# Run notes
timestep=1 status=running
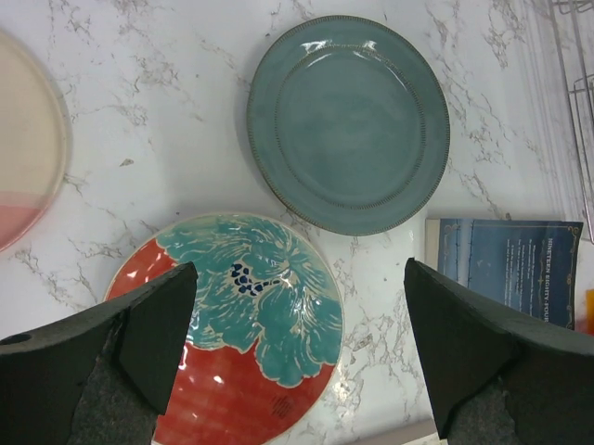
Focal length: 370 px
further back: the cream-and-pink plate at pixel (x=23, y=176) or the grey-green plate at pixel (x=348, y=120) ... the grey-green plate
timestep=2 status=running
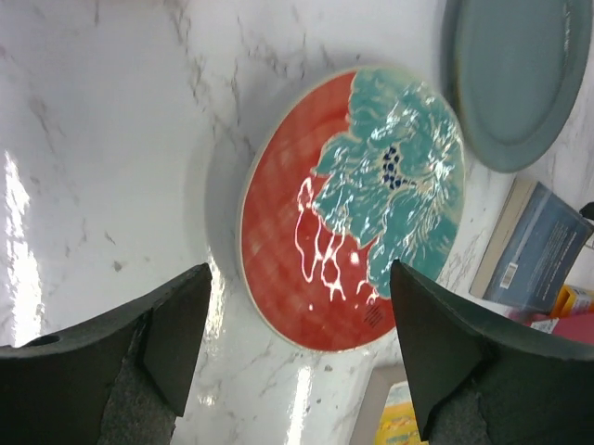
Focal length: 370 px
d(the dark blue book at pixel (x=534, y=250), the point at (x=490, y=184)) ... 12.4 cm
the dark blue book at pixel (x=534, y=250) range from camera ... 44.5 cm
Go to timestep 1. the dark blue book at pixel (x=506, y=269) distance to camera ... 42.0 cm
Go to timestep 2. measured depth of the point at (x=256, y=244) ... 23.0 cm
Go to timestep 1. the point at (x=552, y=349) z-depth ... 6.1 cm
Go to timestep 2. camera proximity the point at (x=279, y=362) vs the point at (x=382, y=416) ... the point at (x=279, y=362)
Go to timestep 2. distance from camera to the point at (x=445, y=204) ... 32.4 cm
